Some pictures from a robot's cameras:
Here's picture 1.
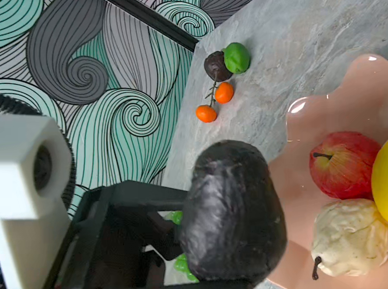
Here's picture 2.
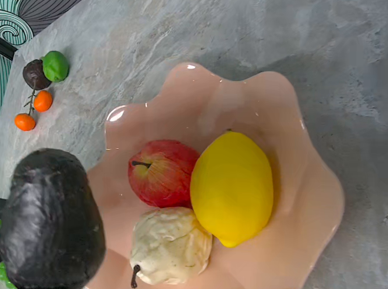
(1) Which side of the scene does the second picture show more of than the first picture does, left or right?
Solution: Right
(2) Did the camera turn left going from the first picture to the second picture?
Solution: No
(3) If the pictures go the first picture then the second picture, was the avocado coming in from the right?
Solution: Yes
